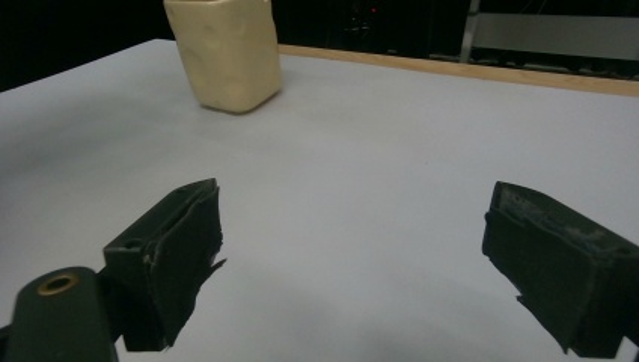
So how far away from us is the cream cup located at (226, 52) in this picture? Use a full sentence.
The camera is separated from the cream cup located at (226, 52) by 30.6cm.
Quick one: pixel (380, 239) or pixel (234, 147), which is farther out from the camera? Use a full sentence.
Looking at pixel (234, 147) and pixel (380, 239), the one further back is pixel (234, 147).
camera distance: pixel (413, 121) less than pixel (449, 210)? Reply YES or NO.
NO
Pixel (149, 157) — depth? Use a full sentence.
The picture puts pixel (149, 157) at a depth of 30.1cm.
How far away from the viewer does pixel (68, 228) sit? Use a full sentence.
Pixel (68, 228) sits 23.6cm from the camera.
